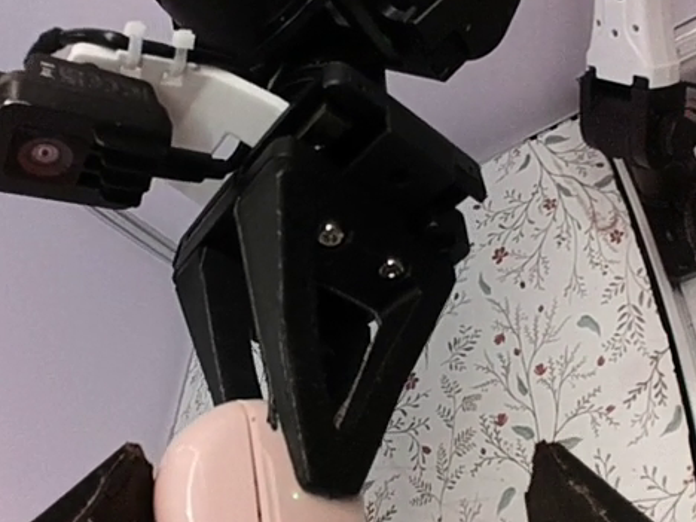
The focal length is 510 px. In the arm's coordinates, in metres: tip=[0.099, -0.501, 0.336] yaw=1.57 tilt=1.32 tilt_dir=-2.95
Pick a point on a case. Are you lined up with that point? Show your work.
Case: at (249, 501)
Spot straight below the gripper: (362, 481)
Gap right in the image ≈ -0.015 m
Gap up in the image ≈ -0.006 m
Image right, in the arm's axes = (cos(yaw), sin(yaw)) = (cos(1.57), sin(1.57)) = (0.001, 1.000)
Image up, in the arm's axes = (-sin(yaw), cos(yaw)) = (-1.000, 0.001)
Move = gap right × image right + gap up × image up = -0.015 × (0.001, 1.000) + (-0.006) × (-1.000, 0.001) = (0.006, -0.015) m
Target = tip + move = (0.099, -0.501) + (0.006, -0.015) = (0.105, -0.516) m
Length of the move = √(0.006² + (-0.015)²) = 0.016 m
Lined up (within 0.02 m)? 0.016 < 0.02, so yes
